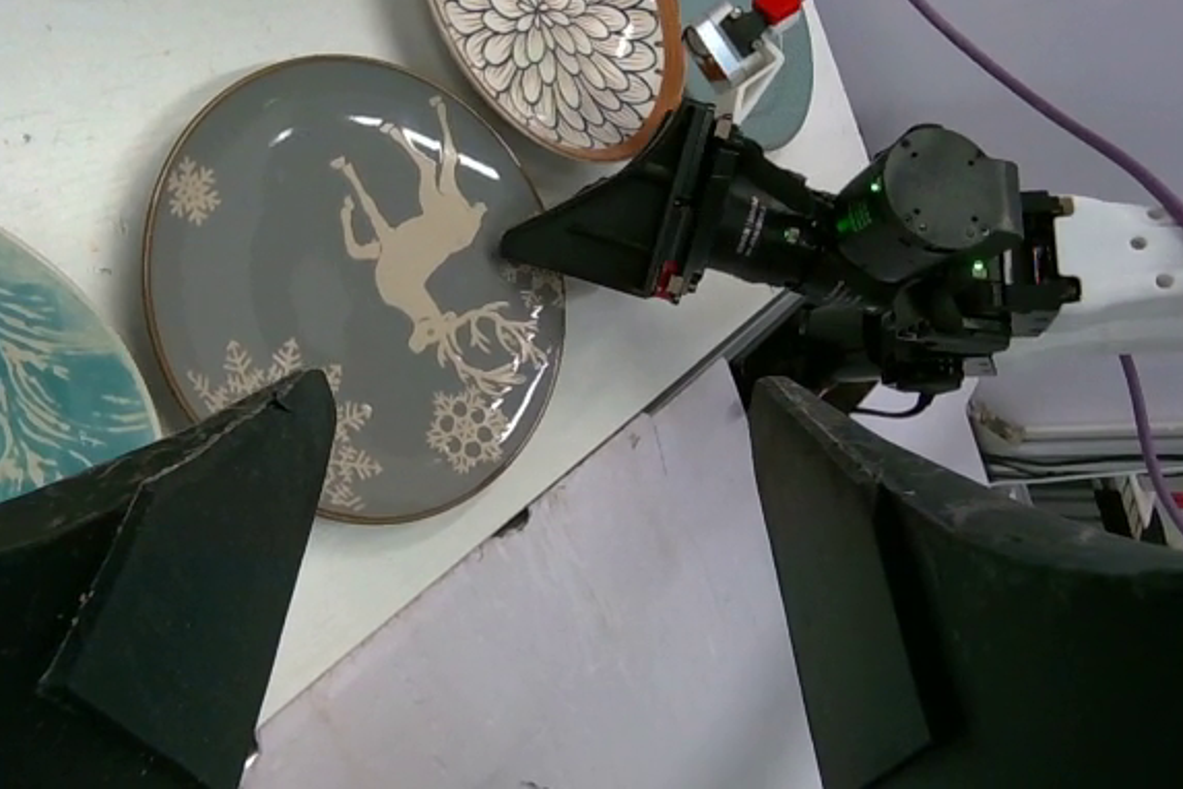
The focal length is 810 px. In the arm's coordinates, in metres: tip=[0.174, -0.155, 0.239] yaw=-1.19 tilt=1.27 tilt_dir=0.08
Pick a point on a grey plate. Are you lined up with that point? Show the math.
Grey plate: pixel (323, 232)
Going straight down, the gripper lands at: (142, 456)
Offset right in the picture ≈ 0.062 m
Offset up in the picture ≈ 0.103 m
Picture right, in the arm's axes = (cos(yaw), sin(yaw)) = (cos(-1.19), sin(-1.19)) = (0.372, -0.928)
Picture up, in the arm's axes = (-sin(yaw), cos(yaw)) = (0.928, 0.372)
Move = offset right * picture right + offset up * picture up = 0.062 * (0.372, -0.928) + 0.103 * (0.928, 0.372) = (0.119, -0.019) m
Target = tip + move = (0.174, -0.155) + (0.119, -0.019) = (0.293, -0.174) m
Length of the move = sqrt(0.119^2 + (-0.019)^2) = 0.121 m
Lined up (within 0.02 m)? 0.121 >= 0.02, so no
